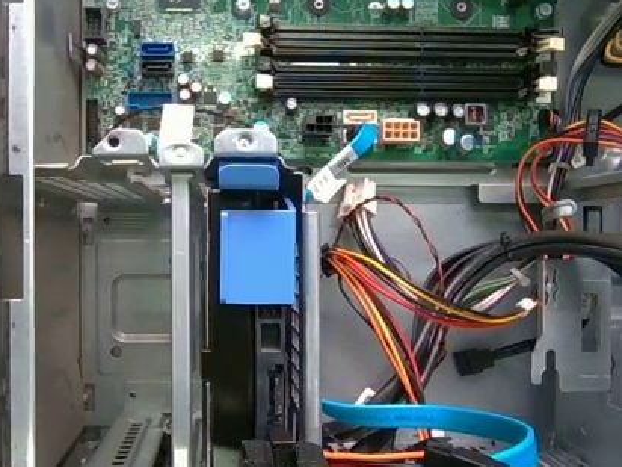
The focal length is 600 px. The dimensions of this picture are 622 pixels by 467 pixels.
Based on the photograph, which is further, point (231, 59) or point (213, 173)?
point (231, 59)

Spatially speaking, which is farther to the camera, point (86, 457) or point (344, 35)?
point (344, 35)

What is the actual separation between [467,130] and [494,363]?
0.408 ft

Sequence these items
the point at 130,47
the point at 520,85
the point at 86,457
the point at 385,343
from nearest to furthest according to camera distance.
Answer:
the point at 385,343 < the point at 86,457 < the point at 130,47 < the point at 520,85

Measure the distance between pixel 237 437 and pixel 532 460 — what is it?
7.6 cm

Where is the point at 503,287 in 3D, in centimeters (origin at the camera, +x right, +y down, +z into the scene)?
(9.6, 2.7, 31.2)

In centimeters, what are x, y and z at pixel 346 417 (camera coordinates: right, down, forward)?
(1.2, 6.6, 21.7)

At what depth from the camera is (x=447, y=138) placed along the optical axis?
31.0cm

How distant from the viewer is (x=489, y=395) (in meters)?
0.336

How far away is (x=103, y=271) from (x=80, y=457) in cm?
9.4

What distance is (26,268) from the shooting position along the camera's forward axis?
0.146m

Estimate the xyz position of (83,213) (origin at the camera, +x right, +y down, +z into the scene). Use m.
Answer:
(-0.119, -0.010, 0.303)

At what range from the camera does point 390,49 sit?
1.009 ft

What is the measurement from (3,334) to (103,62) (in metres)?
0.187

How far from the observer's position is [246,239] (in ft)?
0.535

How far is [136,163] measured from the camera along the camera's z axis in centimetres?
16.6

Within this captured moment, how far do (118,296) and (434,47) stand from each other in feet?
0.679

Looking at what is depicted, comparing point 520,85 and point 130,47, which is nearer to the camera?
point 130,47

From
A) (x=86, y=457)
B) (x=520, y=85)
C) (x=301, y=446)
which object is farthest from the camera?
(x=520, y=85)

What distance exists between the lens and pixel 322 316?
1.049 ft

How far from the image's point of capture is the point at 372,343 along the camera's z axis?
32.4 cm

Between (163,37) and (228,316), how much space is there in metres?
0.186

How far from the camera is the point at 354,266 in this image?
10.58 inches
